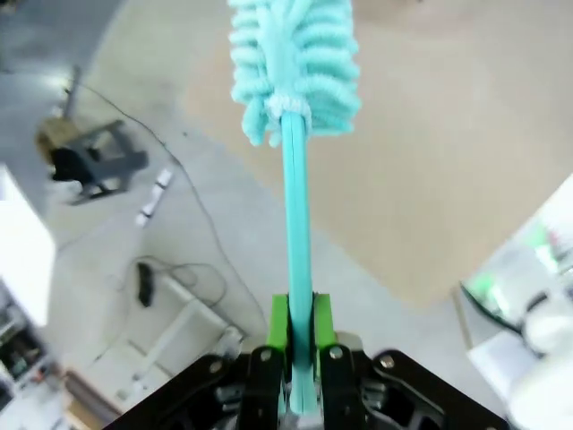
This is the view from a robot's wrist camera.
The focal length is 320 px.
Prompt: How far off is the spot at (123, 289) from whoever took this picture, in meters? Use a full sentence.
Response: In camera coordinates, the spot at (123, 289) has a depth of 2.09 m.

Prompt: How far is the spot at (484, 312) to the spot at (51, 375), in meters? Use a full sentence.
Response: Taking depth into account, the spot at (484, 312) and the spot at (51, 375) are 5.16 m apart.

Prompt: How far are the spot at (88, 196) and the spot at (44, 383) from each other, in meters? Use a full sentence.
Response: The straight-line distance between the spot at (88, 196) and the spot at (44, 383) is 3.82 m.

Prompt: Need the camera-distance difference: the spot at (51, 375) minus the spot at (429, 132). I need it in meters. Use a full sentence.
Response: The camera's distance to the spot at (51, 375) is greater than its distance to the spot at (429, 132) by 2.91 m.

Prompt: At what distance from the camera does the spot at (88, 196) appear, in meters? Use a full sentence.
Response: From the lens, the spot at (88, 196) is about 1.43 m away.

